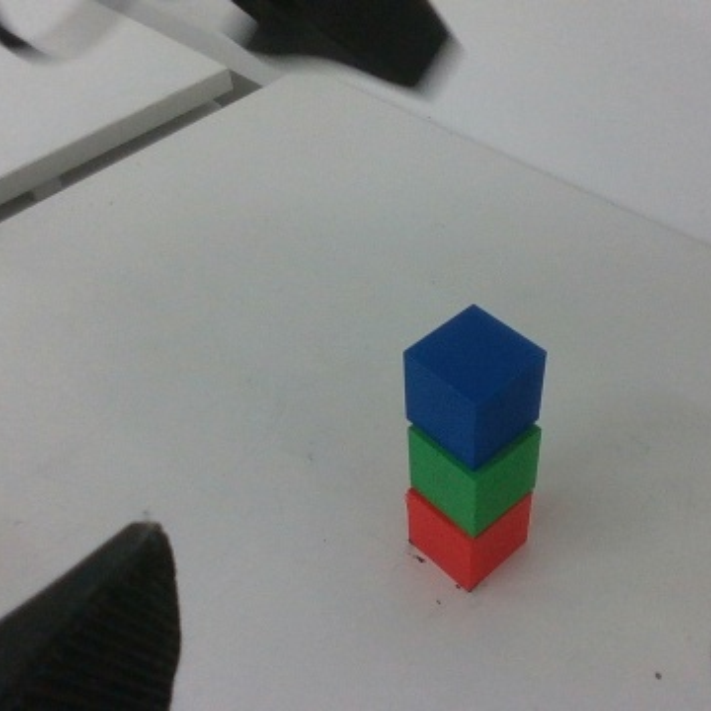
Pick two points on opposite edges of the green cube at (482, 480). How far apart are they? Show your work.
Actual span ≈ 6.6 cm
Opposite edges: (412, 482), (534, 480)
Apparent span = √((534 - 412)² + (482 - 480)²) = 122 px
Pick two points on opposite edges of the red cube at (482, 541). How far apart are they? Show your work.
Actual span ≈ 6.6 cm
Opposite edges: (410, 539), (524, 543)
Apparent span = √((524 - 410)² + (543 - 539)²) = 114 px
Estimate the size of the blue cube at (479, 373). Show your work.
Actual span ≈ 6.7 cm
Opposite edges: (431, 438), (513, 329)
Apparent span = √((513 - 431)² + (438 - 329)²) = 136 px
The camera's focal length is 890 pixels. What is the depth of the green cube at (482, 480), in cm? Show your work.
Distance = focal length × actual span / apparent span = 890 × 6.6 / 122 = 48.1 cm
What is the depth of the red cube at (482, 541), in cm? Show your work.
Distance = focal length × actual span / apparent span = 890 × 6.6 / 114 = 51.5 cm
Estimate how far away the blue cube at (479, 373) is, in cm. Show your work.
Distance = focal length × actual span / apparent span = 890 × 6.7 / 136 = 43.8 cm
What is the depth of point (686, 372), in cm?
61.8
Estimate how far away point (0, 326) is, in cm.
66.2
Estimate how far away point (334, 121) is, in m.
0.842
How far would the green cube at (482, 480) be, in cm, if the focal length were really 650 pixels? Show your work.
Distance = focal length × actual span / apparent span = 650 × 6.6 / 122 = 35.2 cm
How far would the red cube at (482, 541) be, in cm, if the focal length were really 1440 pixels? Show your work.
Distance = focal length × actual span / apparent span = 1440 × 6.6 / 114 = 83.4 cm
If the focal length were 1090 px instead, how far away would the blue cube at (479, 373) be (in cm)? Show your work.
Distance = focal length × actual span / apparent span = 1090 × 6.7 / 136 = 53.7 cm
